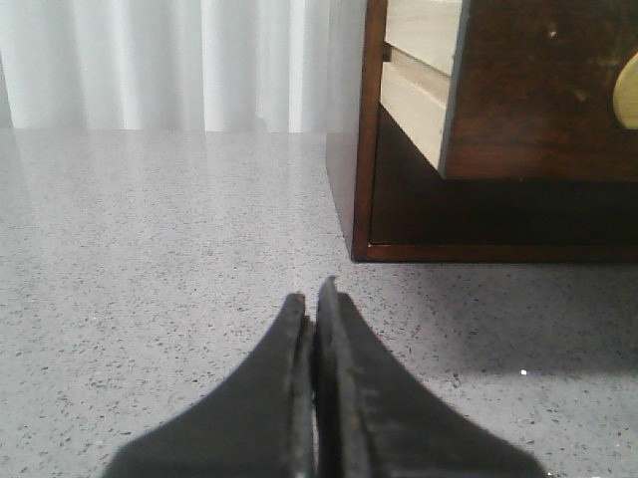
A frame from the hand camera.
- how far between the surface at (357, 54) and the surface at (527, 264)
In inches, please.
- Looks like 7.6 in.
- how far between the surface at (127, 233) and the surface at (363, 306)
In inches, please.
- Looks like 8.2 in.
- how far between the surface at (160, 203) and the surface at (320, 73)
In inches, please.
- Looks like 14.6 in.
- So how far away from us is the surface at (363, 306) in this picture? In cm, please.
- I'd estimate 30.0 cm.
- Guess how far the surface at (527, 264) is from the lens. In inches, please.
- Somewhere near 14.1 in.
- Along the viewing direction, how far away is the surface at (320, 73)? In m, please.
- The camera is 0.731 m from the surface at (320, 73).
